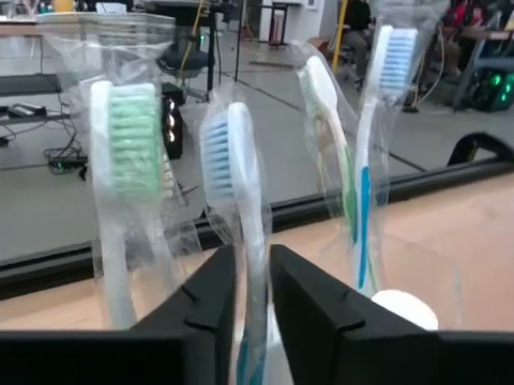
Is the fingertip distance to the toothbrush located at <228, 144> shorter than 80 mm?
A: Yes B: No
Answer: A
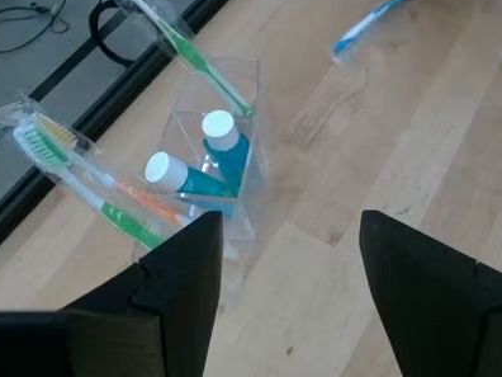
Is the fingertip distance to the white cap located at <221, 133> shorter than 300 mm?
A: No B: Yes
Answer: B
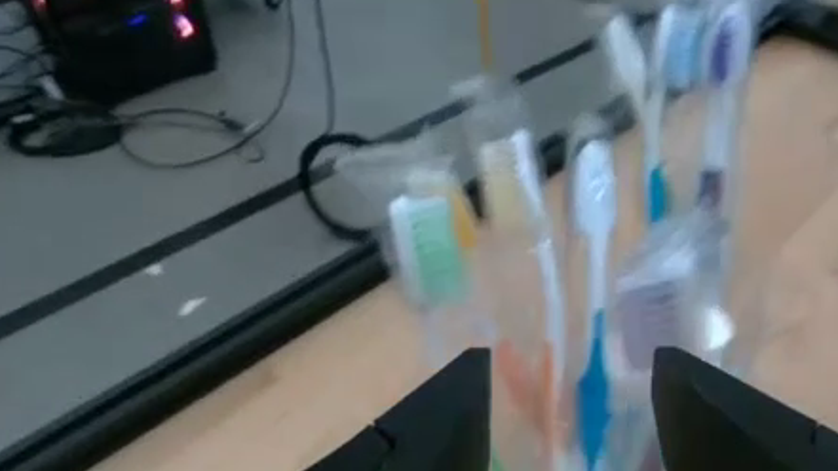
Is the fingertip distance to the toothbrush located at <593, 426> shorter than 200 mm?
A: No B: Yes
Answer: B
